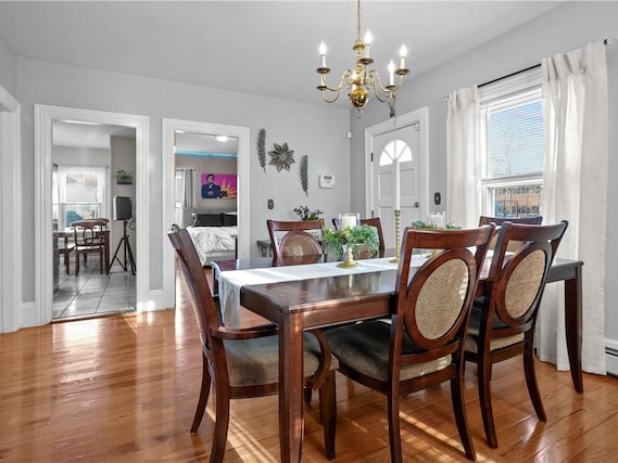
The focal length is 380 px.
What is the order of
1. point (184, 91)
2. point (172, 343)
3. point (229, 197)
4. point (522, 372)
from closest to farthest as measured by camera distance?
1. point (522, 372)
2. point (172, 343)
3. point (184, 91)
4. point (229, 197)

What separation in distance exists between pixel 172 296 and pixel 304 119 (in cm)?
274

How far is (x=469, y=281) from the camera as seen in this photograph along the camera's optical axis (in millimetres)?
1540

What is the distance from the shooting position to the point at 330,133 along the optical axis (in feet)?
16.9

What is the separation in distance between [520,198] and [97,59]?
4.01 metres

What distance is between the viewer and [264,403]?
2.12 metres

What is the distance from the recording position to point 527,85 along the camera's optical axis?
2.99 meters

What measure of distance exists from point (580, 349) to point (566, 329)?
0.13 m

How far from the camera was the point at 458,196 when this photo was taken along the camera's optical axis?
3.46 metres

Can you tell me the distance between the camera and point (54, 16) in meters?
2.80

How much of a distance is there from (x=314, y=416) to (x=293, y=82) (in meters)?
3.49

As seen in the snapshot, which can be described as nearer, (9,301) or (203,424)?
(203,424)

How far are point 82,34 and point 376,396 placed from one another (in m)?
3.52

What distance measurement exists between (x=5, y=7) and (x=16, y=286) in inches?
90.3

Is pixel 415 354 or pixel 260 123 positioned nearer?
pixel 415 354

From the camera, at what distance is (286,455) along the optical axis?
4.18 ft

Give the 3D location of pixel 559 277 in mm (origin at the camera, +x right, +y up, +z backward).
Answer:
(1426, -260, -2174)

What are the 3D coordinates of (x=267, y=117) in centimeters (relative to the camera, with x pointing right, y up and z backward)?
(-52, 142, -470)

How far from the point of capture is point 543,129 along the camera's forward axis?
2925 mm

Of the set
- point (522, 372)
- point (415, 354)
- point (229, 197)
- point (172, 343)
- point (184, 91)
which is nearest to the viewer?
point (415, 354)

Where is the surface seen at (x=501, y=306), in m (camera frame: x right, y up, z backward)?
(0.89, -0.35, -1.77)

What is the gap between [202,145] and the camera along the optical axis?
8297 millimetres

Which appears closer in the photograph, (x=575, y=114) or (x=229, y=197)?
(x=575, y=114)
